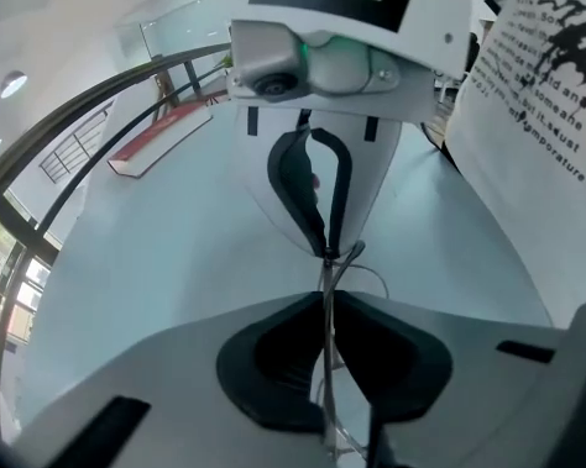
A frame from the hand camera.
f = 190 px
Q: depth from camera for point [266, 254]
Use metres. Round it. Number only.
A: 0.19
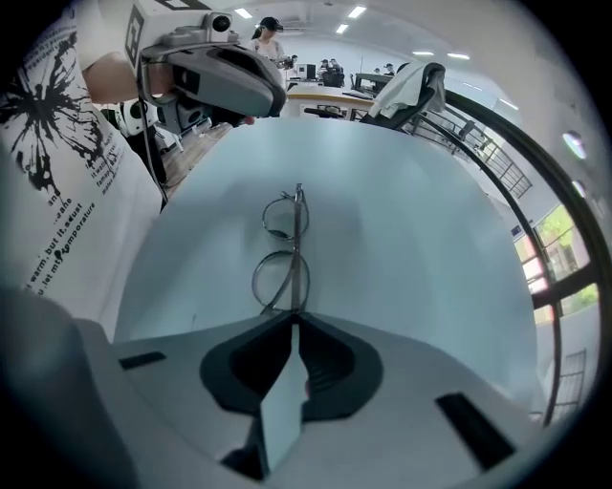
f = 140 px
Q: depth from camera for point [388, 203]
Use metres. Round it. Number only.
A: 0.19
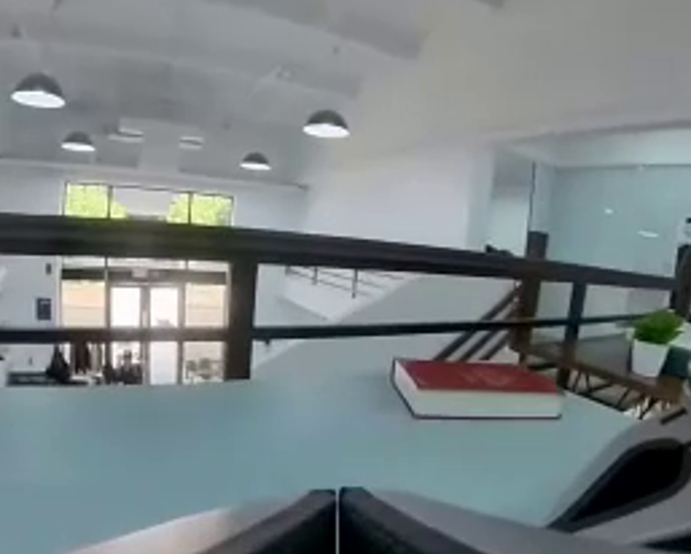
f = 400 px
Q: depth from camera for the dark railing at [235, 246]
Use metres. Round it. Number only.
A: 0.84
